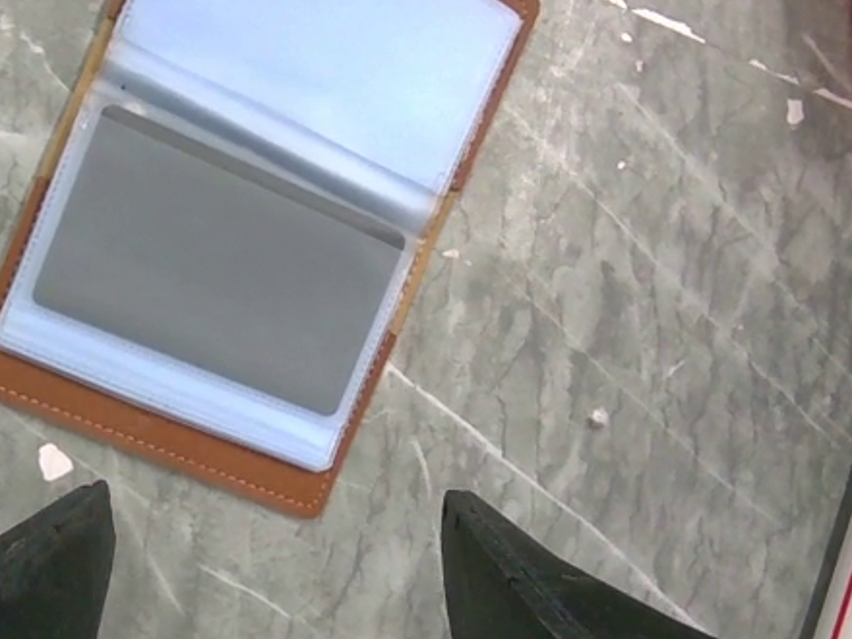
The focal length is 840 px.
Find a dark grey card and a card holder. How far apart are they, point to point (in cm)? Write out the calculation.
Dark grey card: pixel (206, 262), depth ~ 22.1 cm
Card holder: pixel (268, 136), depth ~ 22.2 cm
Gap across the image ~ 3.7 cm
Depth gap = 22.2 - 22.1 = 0.1 cm
Straight-line distance = sqrt(gap across the image**2 + depth gap**2) = sqrt(3.7**2 + 0.1**2) = 3.7 cm
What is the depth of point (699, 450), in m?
0.26
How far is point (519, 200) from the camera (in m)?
0.24
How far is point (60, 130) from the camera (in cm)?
21.5
